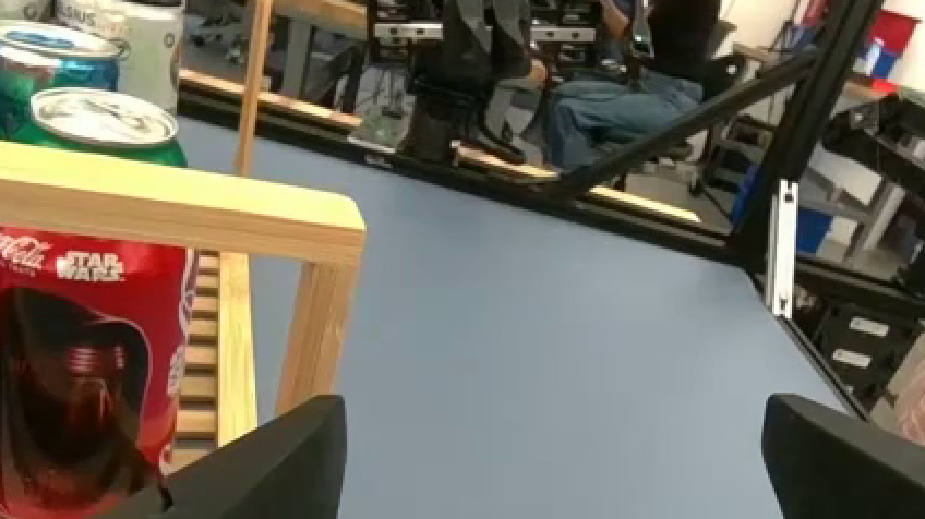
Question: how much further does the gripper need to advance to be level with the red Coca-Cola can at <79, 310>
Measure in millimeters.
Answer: Close to 99mm.

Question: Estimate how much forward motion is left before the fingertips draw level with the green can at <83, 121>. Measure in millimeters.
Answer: 177mm.

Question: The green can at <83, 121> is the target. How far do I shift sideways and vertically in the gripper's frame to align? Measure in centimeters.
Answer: It's 16.6cm to the left and 2.9cm up in the gripper's frame.

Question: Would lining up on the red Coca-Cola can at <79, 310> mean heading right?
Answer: no

